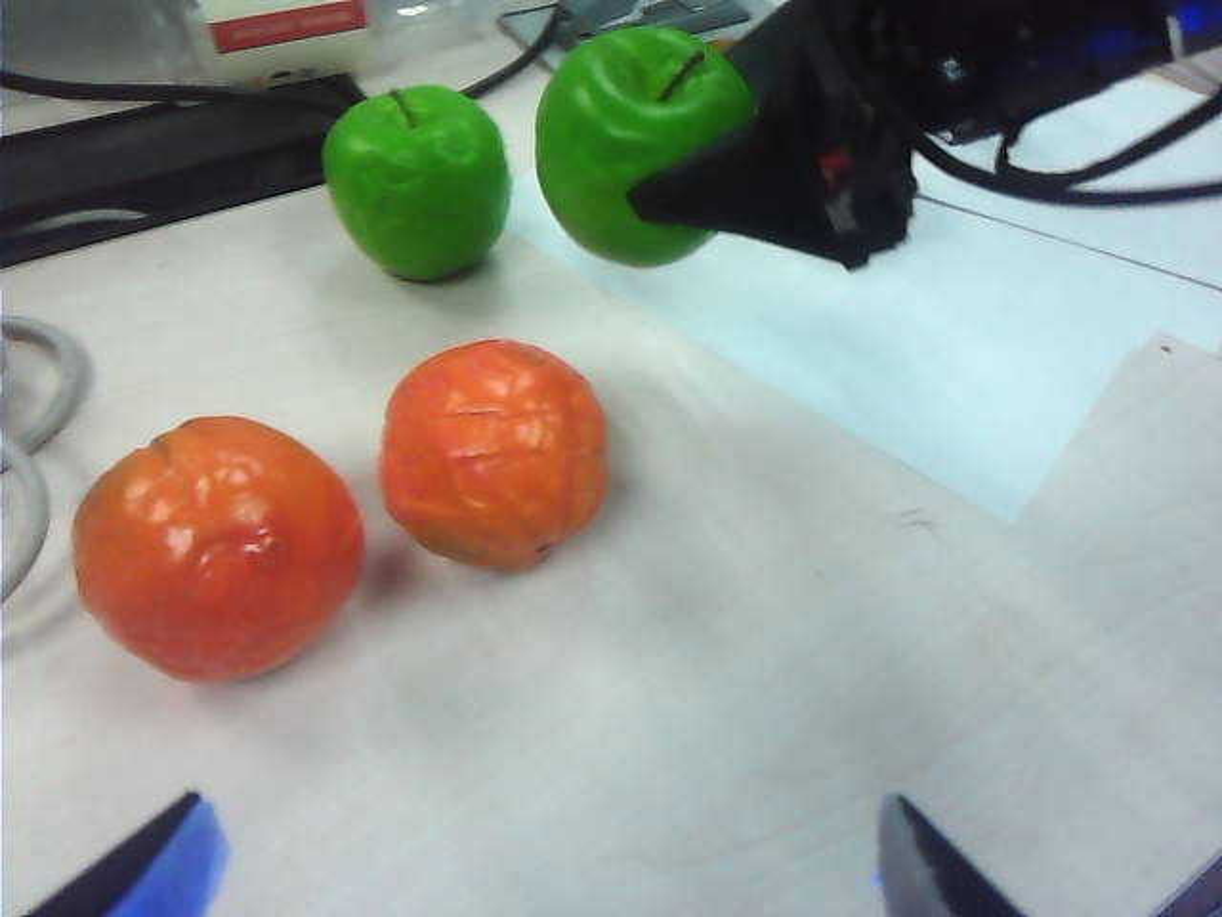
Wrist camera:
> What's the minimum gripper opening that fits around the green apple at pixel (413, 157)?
7.4cm.
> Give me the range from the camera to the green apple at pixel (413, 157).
35.2cm.
